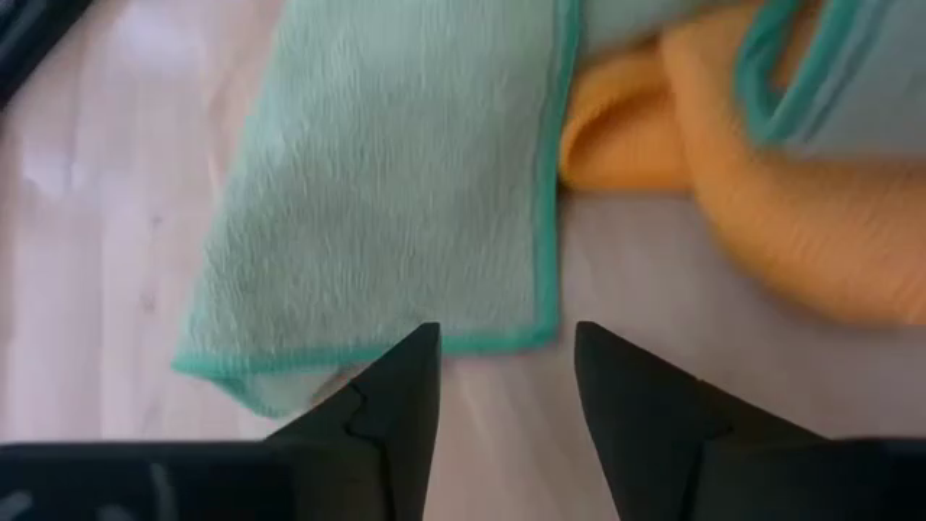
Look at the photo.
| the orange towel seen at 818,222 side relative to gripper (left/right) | right |
